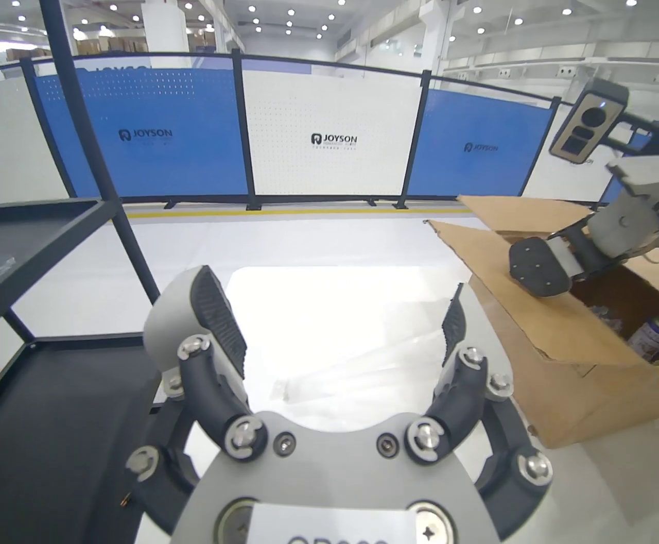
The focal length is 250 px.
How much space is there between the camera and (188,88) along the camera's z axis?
5.515 ft

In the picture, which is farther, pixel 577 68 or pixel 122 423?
pixel 577 68

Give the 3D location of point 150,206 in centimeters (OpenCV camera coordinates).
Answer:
(-169.6, -61.1, 217.5)

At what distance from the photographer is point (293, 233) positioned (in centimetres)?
196.9

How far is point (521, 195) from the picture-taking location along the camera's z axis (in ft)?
9.330

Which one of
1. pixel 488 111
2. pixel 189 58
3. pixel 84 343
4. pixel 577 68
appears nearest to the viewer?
pixel 84 343

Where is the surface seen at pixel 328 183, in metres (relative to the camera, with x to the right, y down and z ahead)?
(-0.067, -0.860, 2.354)

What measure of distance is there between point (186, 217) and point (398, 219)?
189.6cm

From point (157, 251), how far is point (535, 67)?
653.3cm

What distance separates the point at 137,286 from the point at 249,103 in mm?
1545

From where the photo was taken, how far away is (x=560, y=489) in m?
0.224

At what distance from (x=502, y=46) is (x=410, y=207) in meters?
4.417

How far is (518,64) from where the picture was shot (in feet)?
13.335

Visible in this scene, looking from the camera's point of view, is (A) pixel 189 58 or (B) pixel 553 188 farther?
(B) pixel 553 188

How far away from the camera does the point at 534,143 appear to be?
98.46 inches

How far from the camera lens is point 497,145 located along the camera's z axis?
8.005 feet

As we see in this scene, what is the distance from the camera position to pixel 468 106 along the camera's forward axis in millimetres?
2178
